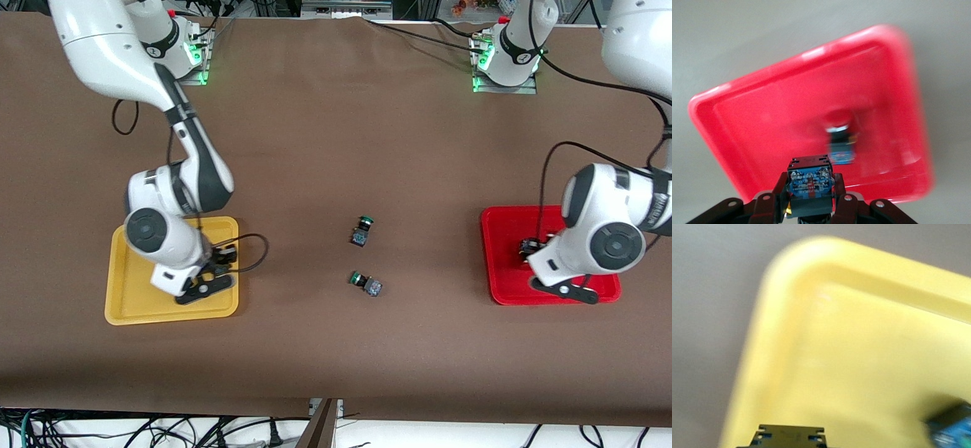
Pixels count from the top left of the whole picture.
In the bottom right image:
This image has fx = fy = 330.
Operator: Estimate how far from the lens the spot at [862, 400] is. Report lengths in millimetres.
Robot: The camera is 233 mm from the spot at [862, 400].
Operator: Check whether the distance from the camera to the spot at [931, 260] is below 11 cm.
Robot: no
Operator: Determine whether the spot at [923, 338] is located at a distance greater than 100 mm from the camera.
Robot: yes
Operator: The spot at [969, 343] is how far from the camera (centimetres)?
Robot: It's 22.6 cm away.
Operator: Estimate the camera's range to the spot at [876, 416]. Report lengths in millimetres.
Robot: That's 233 mm.
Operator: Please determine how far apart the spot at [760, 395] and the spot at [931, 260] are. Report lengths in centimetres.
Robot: It comes to 14.6 cm.
